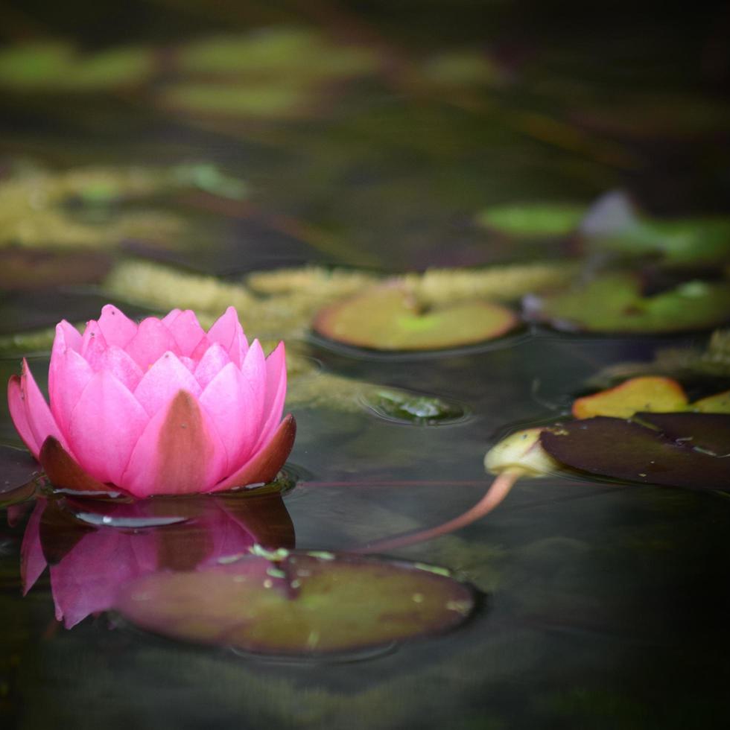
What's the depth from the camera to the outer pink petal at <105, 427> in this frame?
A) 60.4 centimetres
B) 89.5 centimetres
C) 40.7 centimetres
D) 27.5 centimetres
A)
